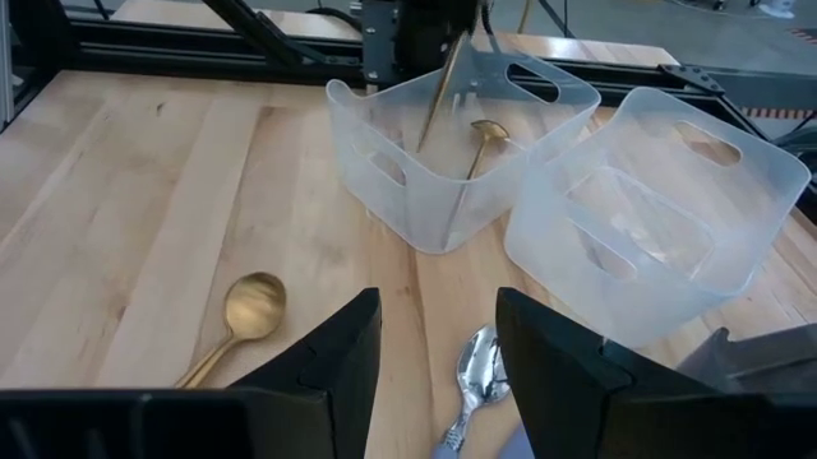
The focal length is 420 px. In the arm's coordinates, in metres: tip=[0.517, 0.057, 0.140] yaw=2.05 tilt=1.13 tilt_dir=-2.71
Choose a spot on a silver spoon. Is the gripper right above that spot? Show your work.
Silver spoon: pixel (475, 370)
Going straight down, the gripper lands: below the picture
Offset right in the picture ~ 0.047 m
Offset up in the picture ~ 0.049 m
Picture right, in the arm's axes = (cos(yaw), sin(yaw)) = (cos(2.05), sin(2.05)) = (-0.461, 0.887)
Picture up, in the arm's axes = (-sin(yaw), cos(yaw)) = (-0.887, -0.461)
Move = offset right * picture right + offset up * picture up = 0.047 * (-0.461, 0.887) + 0.049 * (-0.887, -0.461) = (-0.065, 0.019) m
Goal = tip + move = (0.517, 0.057) + (-0.065, 0.019) = (0.452, 0.076) m
Length of the move = sqrt((-0.065)**2 + 0.019**2) = 0.068 m
Lined up (within 0.02 m)? 0.068 >= 0.02, so no
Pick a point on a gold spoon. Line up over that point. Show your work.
Gold spoon: pixel (439, 94)
Going straight down, the gripper lands: below the picture
Offset right in the picture ~ 0.032 m
Offset up in the picture ~ 0.302 m
Picture right, in the arm's axes = (cos(yaw), sin(yaw)) = (cos(2.05), sin(2.05)) = (-0.461, 0.887)
Picture up, in the arm's axes = (-sin(yaw), cos(yaw)) = (-0.887, -0.461)
Move = offset right * picture right + offset up * picture up = 0.032 * (-0.461, 0.887) + 0.302 * (-0.887, -0.461) = (-0.283, -0.111) m
Goal = tip + move = (0.517, 0.057) + (-0.283, -0.111) = (0.234, -0.054) m
Length of the move = sqrt((-0.283)**2 + (-0.111)**2) = 0.304 m
Lined up already (within 0.02 m)? 0.304 >= 0.02, so no
